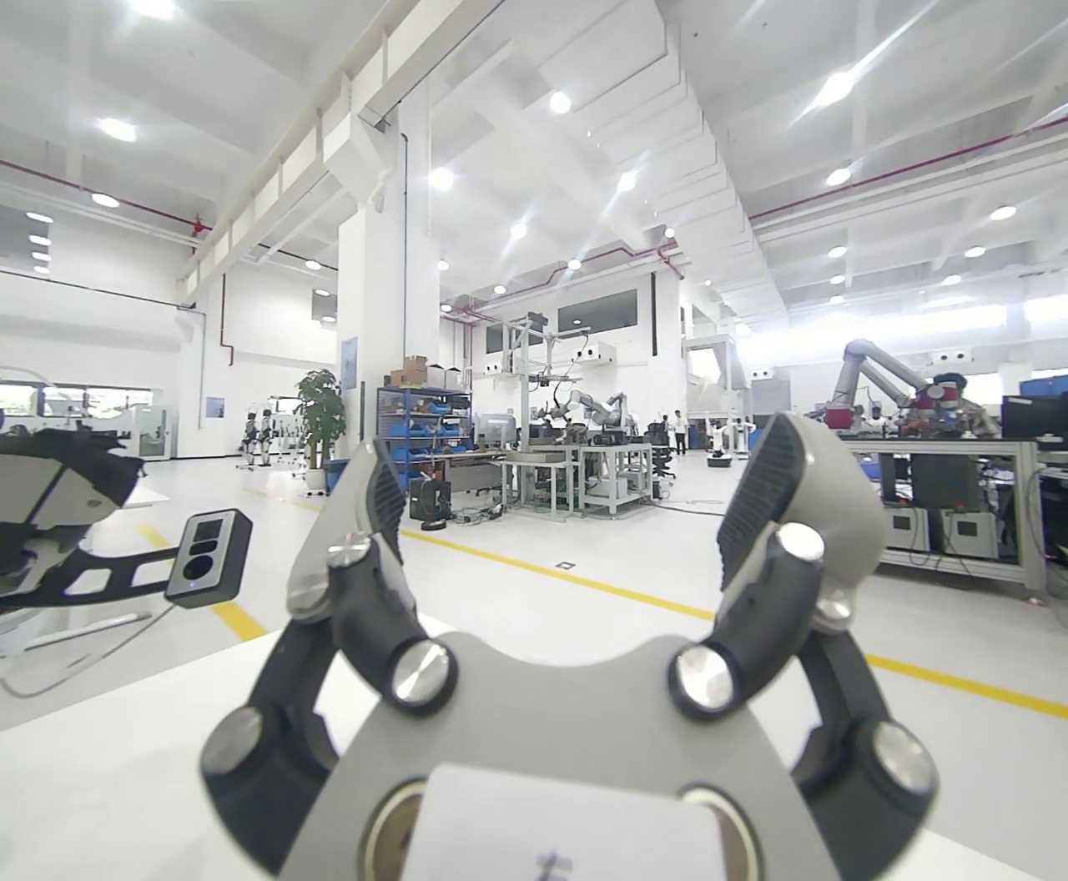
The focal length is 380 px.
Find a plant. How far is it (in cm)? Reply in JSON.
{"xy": [320, 408], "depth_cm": 498.9}
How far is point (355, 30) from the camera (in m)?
4.04
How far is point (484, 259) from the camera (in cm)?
695.5
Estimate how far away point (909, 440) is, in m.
2.52
